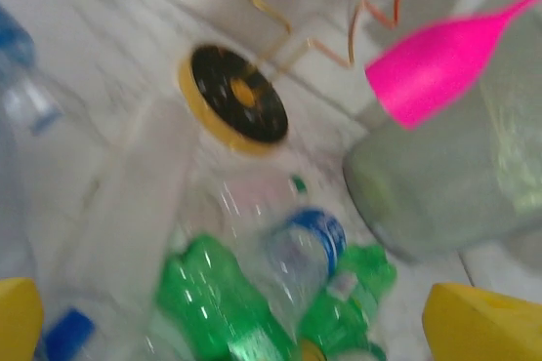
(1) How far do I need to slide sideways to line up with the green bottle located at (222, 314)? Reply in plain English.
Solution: Roughly 0.7 cm to the left for the green bottle located at (222, 314).
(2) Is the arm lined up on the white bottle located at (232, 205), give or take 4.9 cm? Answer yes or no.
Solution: No
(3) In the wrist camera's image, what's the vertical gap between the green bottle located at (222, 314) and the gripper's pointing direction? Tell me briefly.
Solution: Looks like 12.1 cm down.
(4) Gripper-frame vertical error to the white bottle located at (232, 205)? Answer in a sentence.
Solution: The up/down move of the end effector in its own frame that lines it up with the white bottle located at (232, 205) is 8.9 cm down.
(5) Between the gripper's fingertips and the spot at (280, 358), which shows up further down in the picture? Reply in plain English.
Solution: In the picture, the spot at (280, 358) appears further down.
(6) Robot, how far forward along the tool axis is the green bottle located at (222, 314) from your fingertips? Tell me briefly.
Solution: Looks like 10.2 cm.
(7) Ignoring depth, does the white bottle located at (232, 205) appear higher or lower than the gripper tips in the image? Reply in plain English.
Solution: The white bottle located at (232, 205) is higher in the image.
